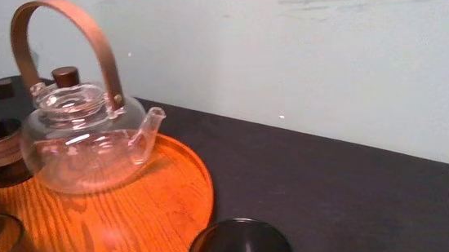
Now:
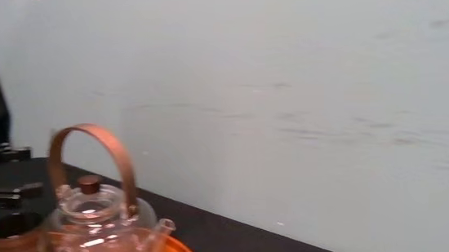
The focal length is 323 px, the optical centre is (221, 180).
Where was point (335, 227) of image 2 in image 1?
[343, 112]
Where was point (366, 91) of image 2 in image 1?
out of view
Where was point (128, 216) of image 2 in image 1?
[114, 108]
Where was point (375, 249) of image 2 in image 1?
[385, 133]
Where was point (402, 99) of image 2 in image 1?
out of view
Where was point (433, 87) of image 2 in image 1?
out of view
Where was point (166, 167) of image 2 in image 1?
[153, 67]
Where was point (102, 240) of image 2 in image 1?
[88, 135]
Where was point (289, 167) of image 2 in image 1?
[291, 48]
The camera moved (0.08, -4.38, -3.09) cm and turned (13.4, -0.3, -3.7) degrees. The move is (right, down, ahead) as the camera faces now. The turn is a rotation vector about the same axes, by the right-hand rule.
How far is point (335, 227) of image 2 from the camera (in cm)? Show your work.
Same point in image 1: (343, 112)
Lens distortion: small
With the camera's turn undone = (343, 112) rotated by (-13.4, 0.3, 3.7) degrees = (344, 196)
Shift in y = 196 - 227 = -31 px
Pixels from centre = 196 - 180 = 16 px
Depth = (focal length × move down - pixels from centre × move ahead) / shift = (323 × (-4.38) - 16 × (-3.09)) / (-31) = (-1414.74 - (-49.44)) / (-31) = -1365.3 / (-31) = 44.0 cm
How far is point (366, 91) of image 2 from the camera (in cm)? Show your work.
Same point in image 1: out of view, so can't triangulate
Estimated depth ≈ 36.1 cm
